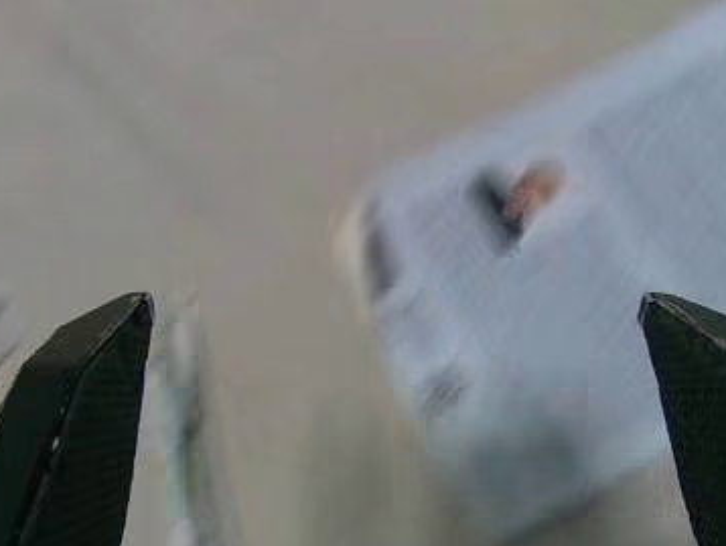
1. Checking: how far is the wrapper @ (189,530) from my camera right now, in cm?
Approximately 33.1 centimetres.
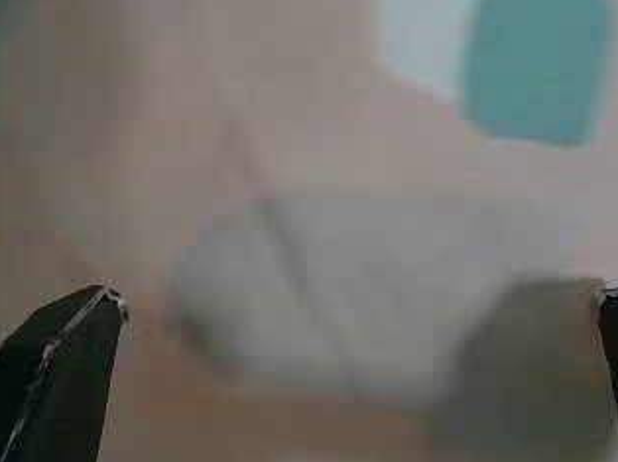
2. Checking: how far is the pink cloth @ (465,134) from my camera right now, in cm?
Approximately 11.3 centimetres.
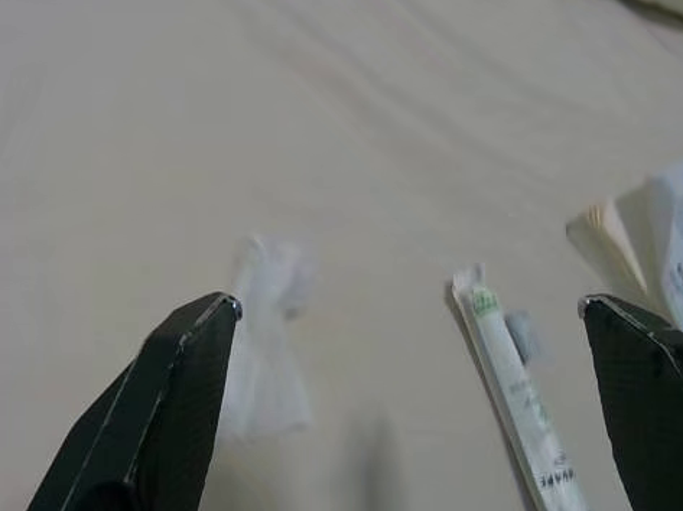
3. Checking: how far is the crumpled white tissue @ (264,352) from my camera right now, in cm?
Approximately 30.0 centimetres.
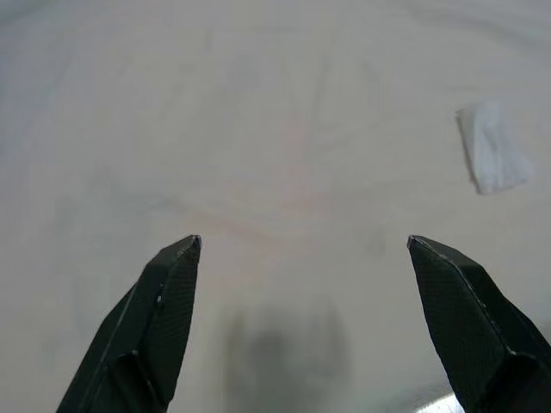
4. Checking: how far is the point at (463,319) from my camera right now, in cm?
Approximately 7.8 centimetres.
